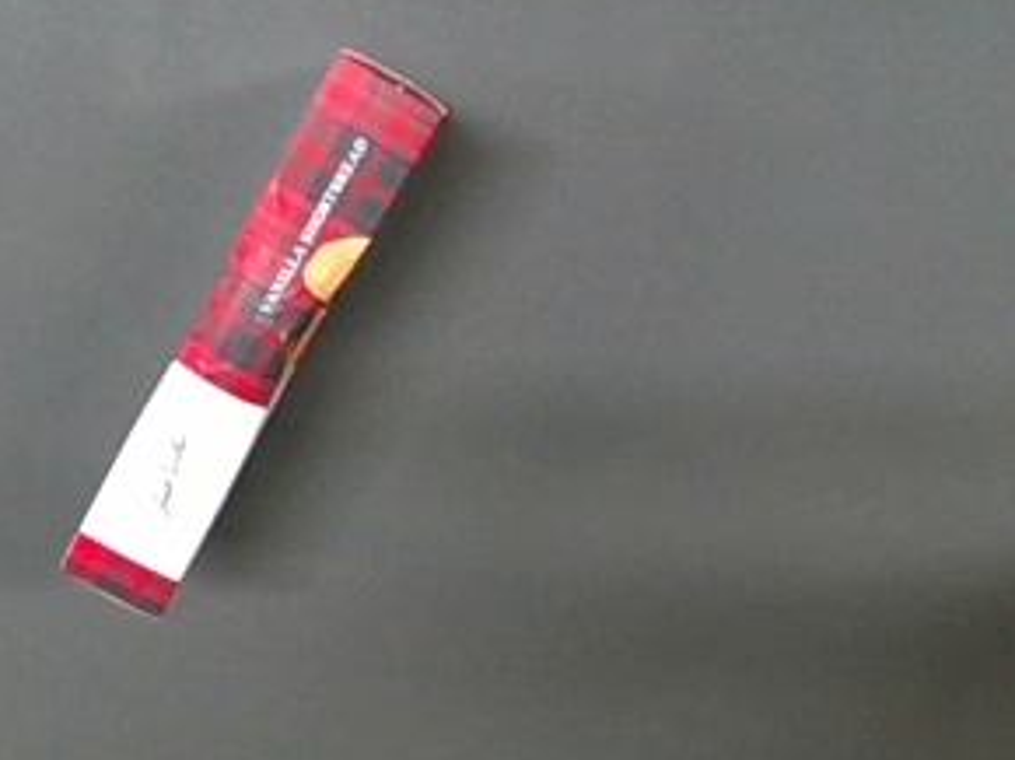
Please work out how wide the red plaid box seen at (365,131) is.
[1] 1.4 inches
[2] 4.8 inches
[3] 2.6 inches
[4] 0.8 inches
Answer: [1] 1.4 inches
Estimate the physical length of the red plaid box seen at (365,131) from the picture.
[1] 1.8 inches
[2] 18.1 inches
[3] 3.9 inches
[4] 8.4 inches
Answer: [4] 8.4 inches
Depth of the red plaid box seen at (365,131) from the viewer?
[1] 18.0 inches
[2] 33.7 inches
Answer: [1] 18.0 inches
